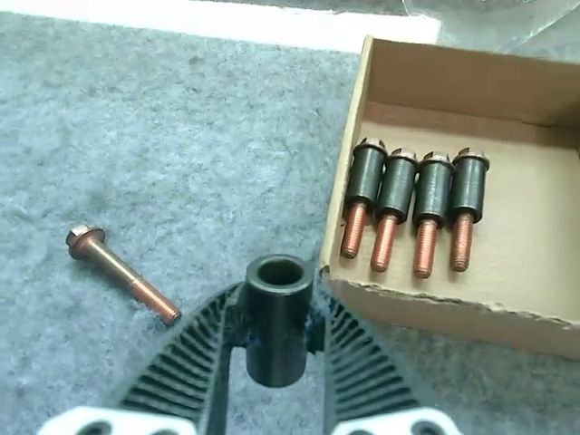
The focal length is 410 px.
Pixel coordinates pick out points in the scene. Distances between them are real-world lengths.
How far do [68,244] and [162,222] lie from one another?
0.048 metres

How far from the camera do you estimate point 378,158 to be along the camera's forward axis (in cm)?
23.7

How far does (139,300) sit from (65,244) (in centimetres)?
5.8

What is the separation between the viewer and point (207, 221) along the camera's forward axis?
23.6 centimetres

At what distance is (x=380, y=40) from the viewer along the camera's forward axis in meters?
0.240

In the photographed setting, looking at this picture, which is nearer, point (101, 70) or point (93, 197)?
point (93, 197)

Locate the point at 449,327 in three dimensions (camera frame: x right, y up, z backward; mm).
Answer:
(69, -51, -191)

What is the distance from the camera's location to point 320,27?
0.325 m

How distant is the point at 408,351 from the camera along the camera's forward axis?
0.656 ft

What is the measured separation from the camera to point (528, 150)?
26.0cm

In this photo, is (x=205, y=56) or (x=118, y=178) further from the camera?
(x=205, y=56)

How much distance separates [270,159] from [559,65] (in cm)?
17.5

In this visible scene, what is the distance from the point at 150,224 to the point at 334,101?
5.78 inches

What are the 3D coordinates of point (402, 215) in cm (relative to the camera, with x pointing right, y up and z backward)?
(5.6, 0.2, -22.3)

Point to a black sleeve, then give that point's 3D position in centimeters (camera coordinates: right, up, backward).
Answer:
[277,317], at (-0.6, -2.7, -11.0)

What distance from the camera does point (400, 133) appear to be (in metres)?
0.268

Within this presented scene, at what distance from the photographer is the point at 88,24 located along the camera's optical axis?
32.8 centimetres

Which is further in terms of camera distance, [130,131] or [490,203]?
[130,131]
